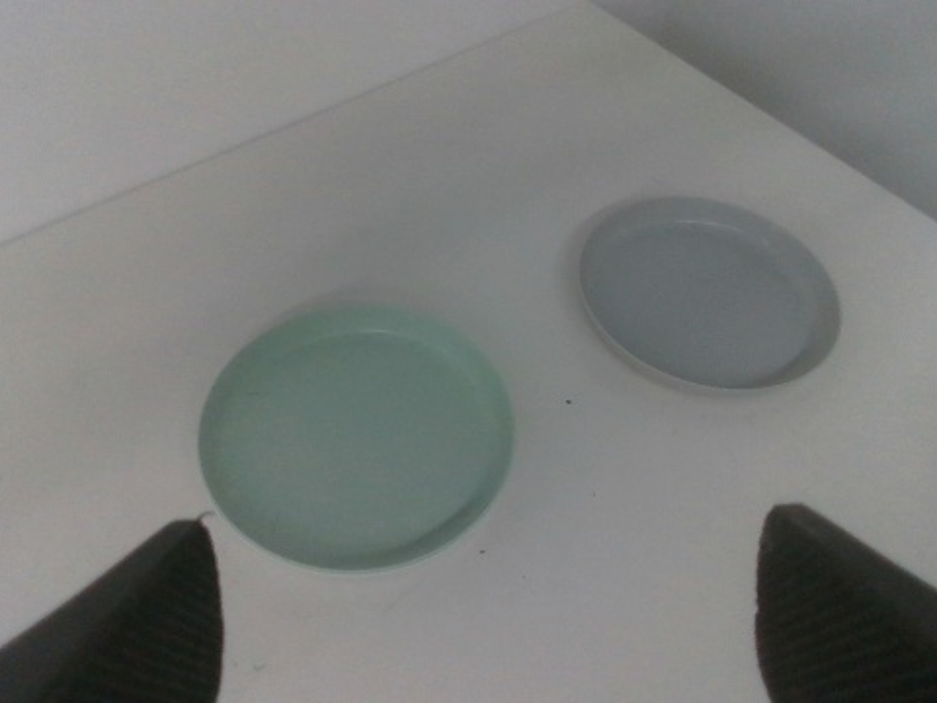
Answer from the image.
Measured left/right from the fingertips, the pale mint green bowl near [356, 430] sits 0.068 m left.
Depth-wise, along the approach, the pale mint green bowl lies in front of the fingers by 0.406 m.
